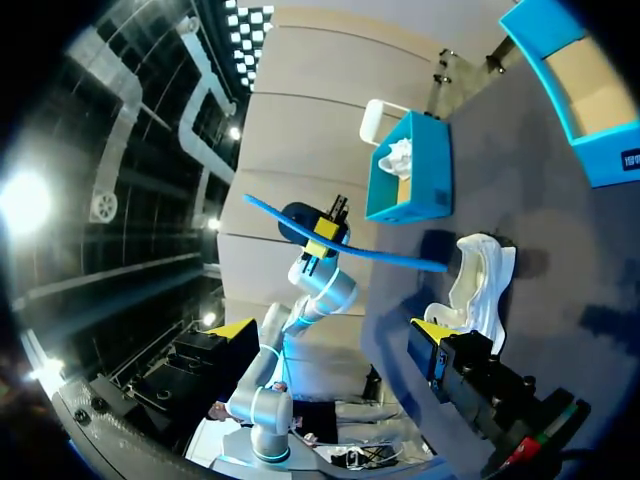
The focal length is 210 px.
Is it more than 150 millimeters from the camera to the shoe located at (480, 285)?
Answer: yes
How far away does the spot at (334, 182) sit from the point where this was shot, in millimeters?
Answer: around 1999 millimeters
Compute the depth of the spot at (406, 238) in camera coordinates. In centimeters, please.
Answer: around 76.9 centimeters
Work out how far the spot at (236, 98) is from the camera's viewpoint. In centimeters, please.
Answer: around 415.4 centimeters
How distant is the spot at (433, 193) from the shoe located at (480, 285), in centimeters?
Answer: around 29.8 centimeters
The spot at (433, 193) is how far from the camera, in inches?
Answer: around 19.8 inches
